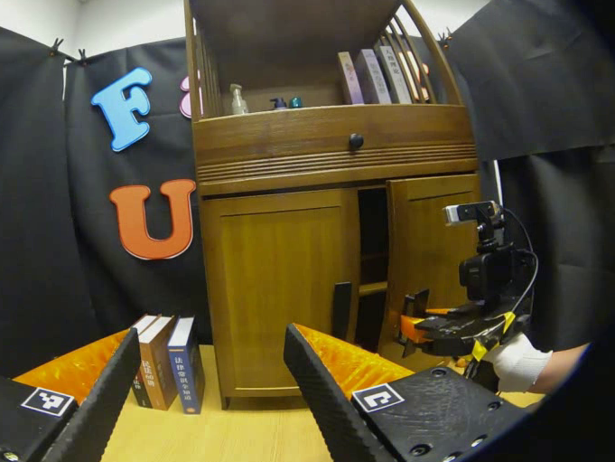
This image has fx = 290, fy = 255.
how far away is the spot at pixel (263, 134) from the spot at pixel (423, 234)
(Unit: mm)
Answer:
347 mm
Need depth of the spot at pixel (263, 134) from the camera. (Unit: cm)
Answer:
44.0 cm
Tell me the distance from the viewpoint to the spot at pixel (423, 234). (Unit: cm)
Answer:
50.6 cm
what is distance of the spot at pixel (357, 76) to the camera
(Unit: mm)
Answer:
718 mm
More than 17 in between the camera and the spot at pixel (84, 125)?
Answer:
Yep
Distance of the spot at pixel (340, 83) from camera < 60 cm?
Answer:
Nope
